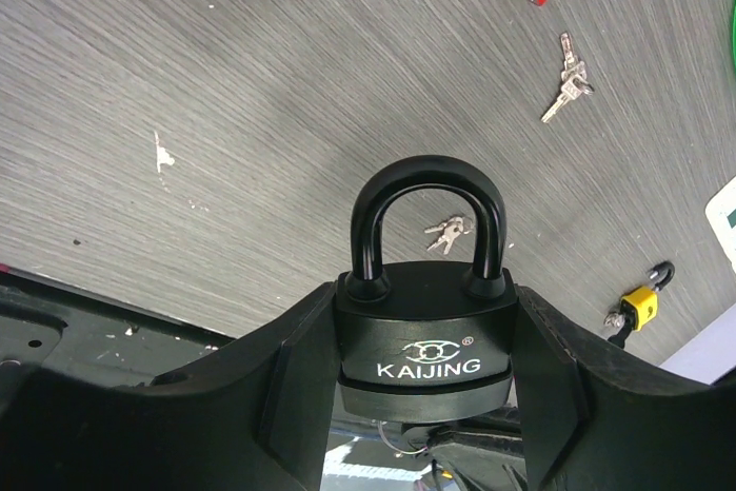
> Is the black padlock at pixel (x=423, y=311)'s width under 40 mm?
nope
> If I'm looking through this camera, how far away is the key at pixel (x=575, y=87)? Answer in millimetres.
330 mm or so.
